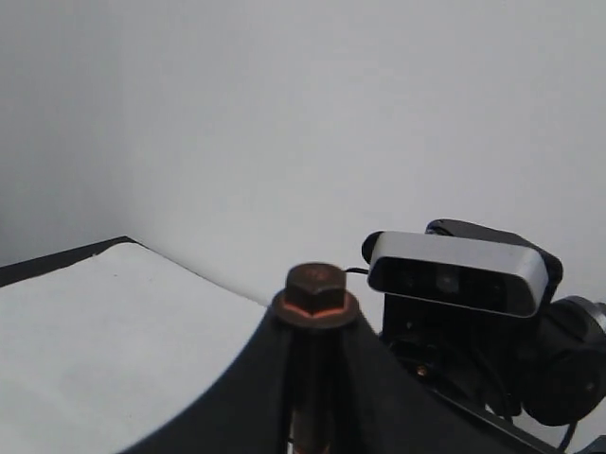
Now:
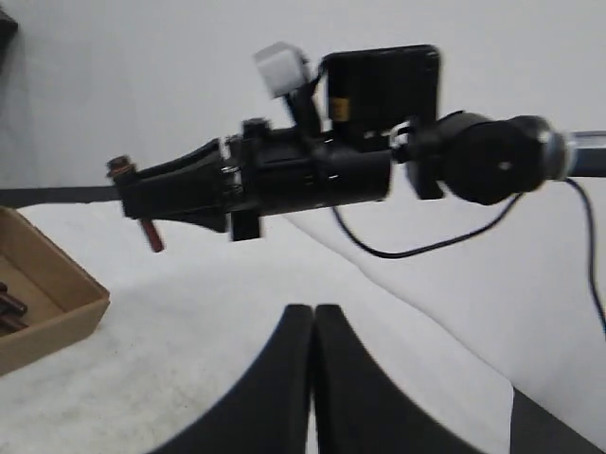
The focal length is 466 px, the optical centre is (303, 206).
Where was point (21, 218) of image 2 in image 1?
out of view
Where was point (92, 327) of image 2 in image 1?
out of view
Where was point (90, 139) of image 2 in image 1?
out of view
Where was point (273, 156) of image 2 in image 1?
moved
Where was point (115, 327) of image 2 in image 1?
out of view
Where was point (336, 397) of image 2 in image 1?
on the gripper
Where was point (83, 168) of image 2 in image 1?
out of view
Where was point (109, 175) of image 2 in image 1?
moved
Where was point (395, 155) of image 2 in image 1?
moved
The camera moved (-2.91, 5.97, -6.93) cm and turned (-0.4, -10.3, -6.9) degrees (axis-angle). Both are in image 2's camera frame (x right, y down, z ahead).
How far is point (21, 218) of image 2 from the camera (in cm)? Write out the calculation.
Match in image 1: out of view, so can't triangulate
Depth ≈ 44.4 cm
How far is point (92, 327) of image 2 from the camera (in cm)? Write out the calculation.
Match in image 1: out of view, so can't triangulate
Depth ≈ 40.6 cm
